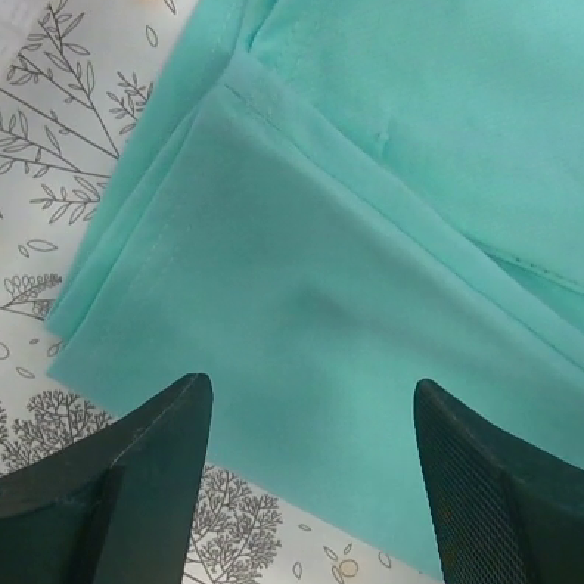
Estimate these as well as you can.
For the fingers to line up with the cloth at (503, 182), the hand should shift 63 mm right.
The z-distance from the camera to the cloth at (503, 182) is 188 mm.
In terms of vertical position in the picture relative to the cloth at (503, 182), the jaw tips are further down.
